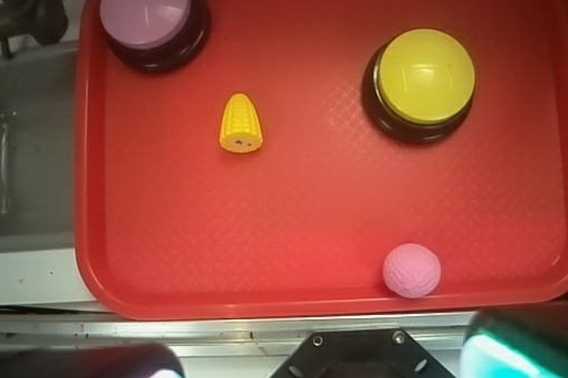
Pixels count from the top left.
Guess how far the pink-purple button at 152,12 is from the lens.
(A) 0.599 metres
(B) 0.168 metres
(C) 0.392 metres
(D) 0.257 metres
D
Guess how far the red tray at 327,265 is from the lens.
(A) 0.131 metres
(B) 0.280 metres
B
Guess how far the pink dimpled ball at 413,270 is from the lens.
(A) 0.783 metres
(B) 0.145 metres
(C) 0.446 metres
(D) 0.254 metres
D
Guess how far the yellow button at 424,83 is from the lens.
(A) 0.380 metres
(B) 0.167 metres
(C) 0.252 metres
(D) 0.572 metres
C
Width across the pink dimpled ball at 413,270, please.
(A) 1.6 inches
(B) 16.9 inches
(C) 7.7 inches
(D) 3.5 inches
A
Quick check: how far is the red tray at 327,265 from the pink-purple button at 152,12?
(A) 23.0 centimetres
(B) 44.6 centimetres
A
